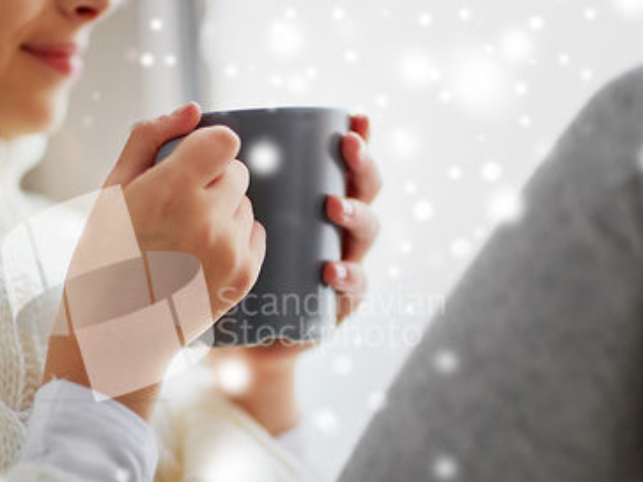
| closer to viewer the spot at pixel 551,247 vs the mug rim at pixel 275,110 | The spot at pixel 551,247. |
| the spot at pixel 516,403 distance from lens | 329 millimeters. |
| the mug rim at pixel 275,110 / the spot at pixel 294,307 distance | 117 millimeters. |
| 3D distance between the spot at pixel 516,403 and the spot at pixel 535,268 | 56 millimeters. |
